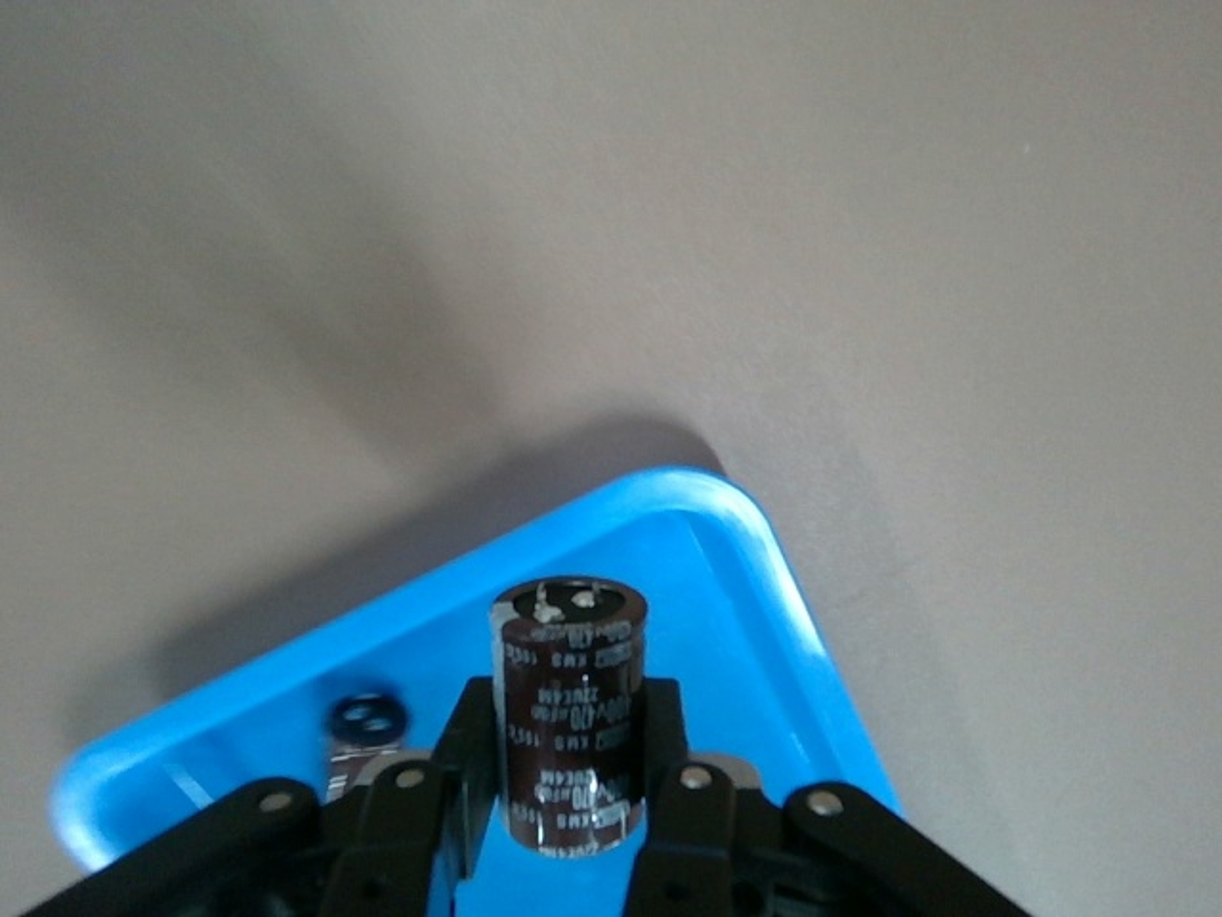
width of the dark cylindrical capacitor at (566, 631):
3 cm
the dark cylindrical capacitor at (566, 631) tip-to-tip length:
5 cm
camera depth of the dark cylindrical capacitor at (566, 631):
13 cm
